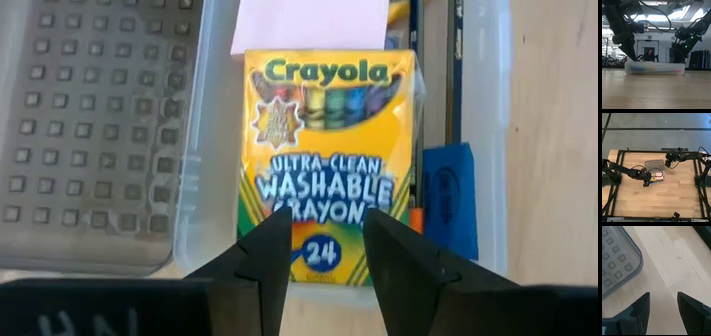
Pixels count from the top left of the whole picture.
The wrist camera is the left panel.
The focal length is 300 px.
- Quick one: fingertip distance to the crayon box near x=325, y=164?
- about 2.6 centimeters
